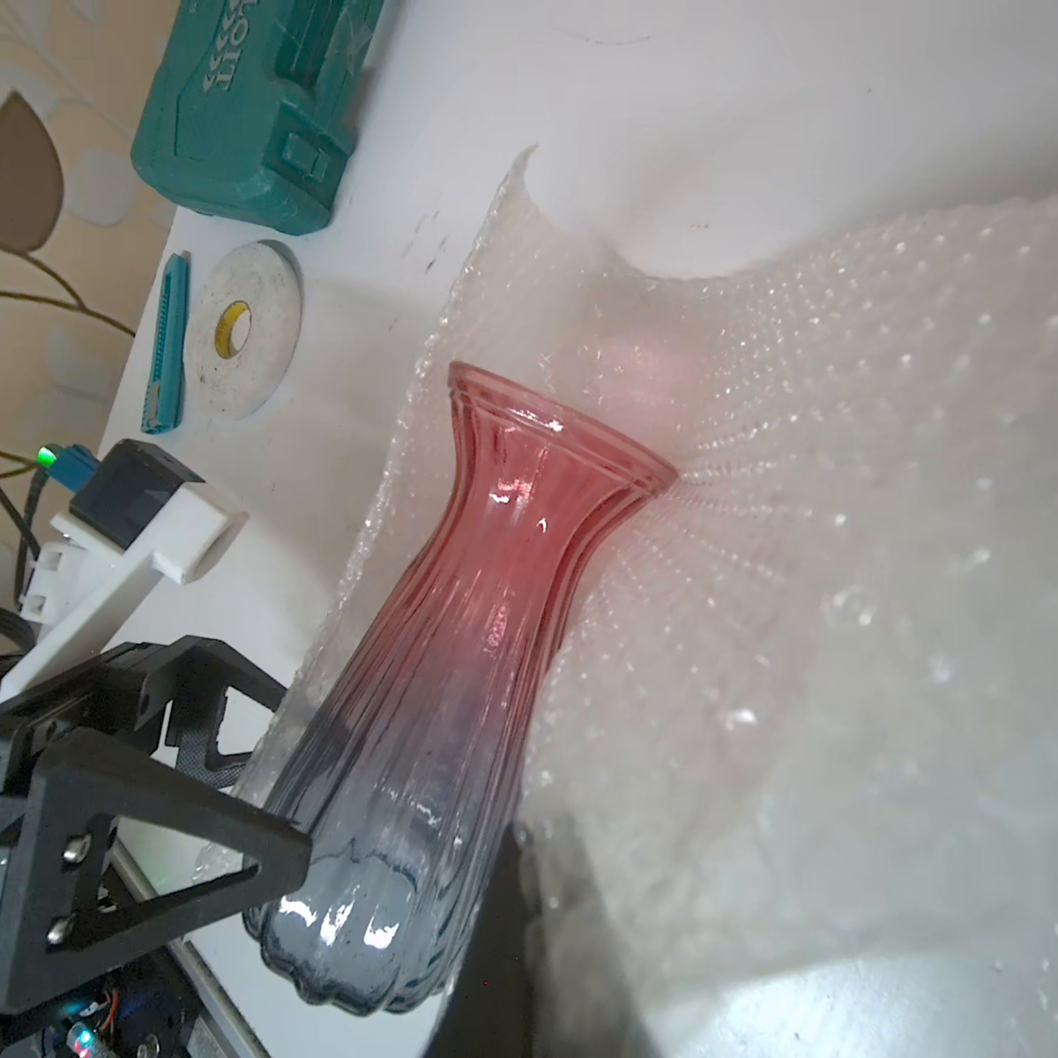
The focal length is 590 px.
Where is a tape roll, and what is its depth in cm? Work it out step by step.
Position in the image: (244, 317)
Edges: (224, 417), (261, 243)
Size in the image = sqrt((261 - 224)^2 + (417 - 243)^2) = 178 px
Physical size: about 12.3 cm
Distance = focal length * physical size / size in the image = 590 * 12.3 / 178 = 40.8 cm
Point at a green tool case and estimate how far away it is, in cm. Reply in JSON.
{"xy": [244, 137], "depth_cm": 37.7}
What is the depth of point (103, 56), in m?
0.506
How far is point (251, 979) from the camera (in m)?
0.352
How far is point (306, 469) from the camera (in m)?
0.383
